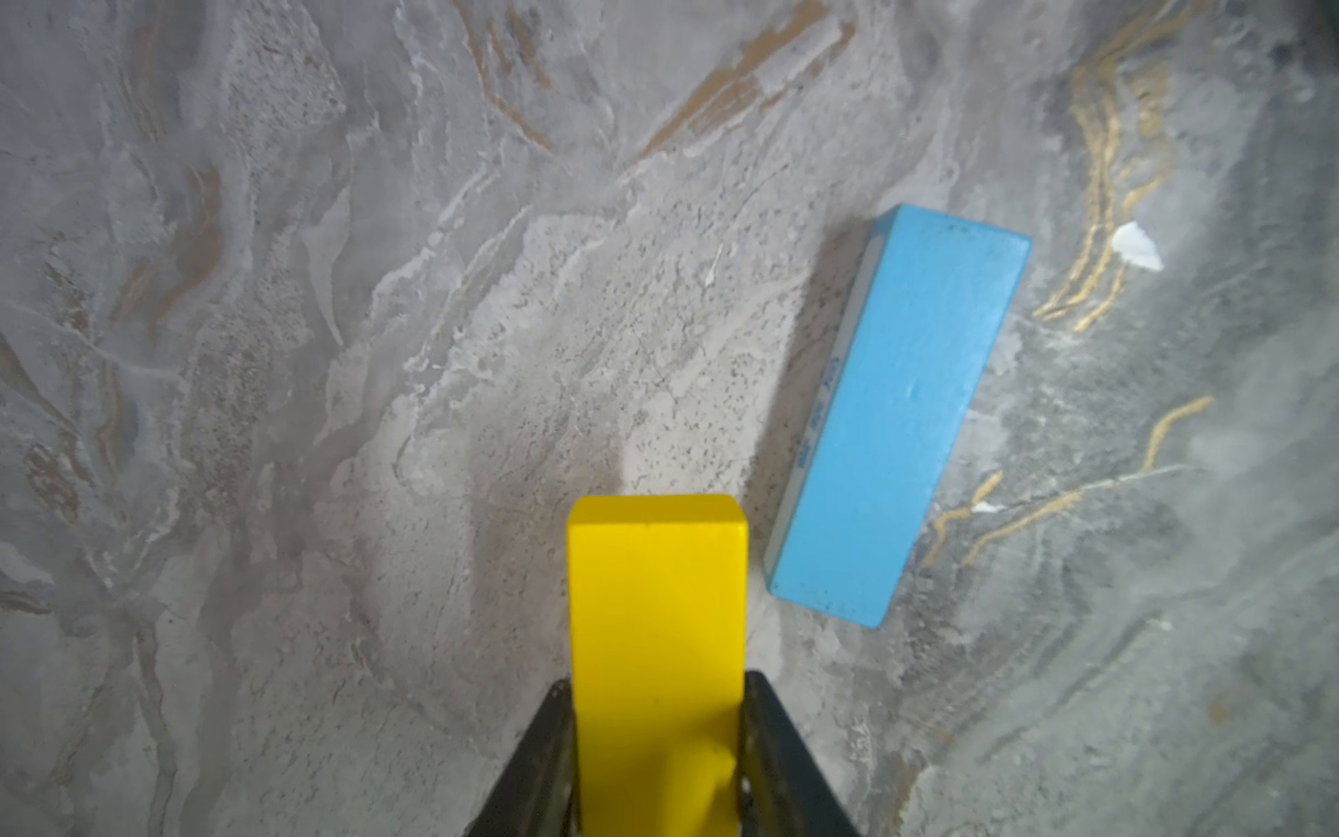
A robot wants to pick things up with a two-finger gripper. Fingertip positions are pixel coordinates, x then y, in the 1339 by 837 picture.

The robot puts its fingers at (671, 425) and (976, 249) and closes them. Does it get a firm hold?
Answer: No

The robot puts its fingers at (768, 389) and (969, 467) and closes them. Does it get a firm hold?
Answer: Yes

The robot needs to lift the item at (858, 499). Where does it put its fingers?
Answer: [[766, 390], [976, 455]]

